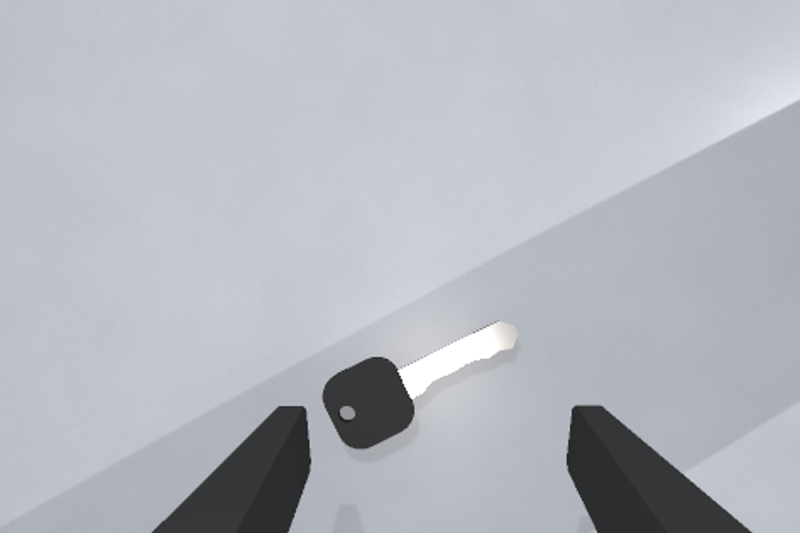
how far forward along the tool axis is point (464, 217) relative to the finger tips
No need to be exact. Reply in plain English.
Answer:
Approximately 3 cm.
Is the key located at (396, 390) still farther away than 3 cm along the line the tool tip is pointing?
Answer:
no
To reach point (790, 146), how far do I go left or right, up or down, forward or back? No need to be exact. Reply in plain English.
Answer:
Point (790, 146) is 9 cm right, 6 cm up and 4 cm forward.
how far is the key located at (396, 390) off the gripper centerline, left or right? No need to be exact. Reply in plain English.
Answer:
1 cm left or so.
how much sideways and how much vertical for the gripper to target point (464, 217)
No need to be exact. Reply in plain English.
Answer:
Shift it 1 cm right and 4 cm up.
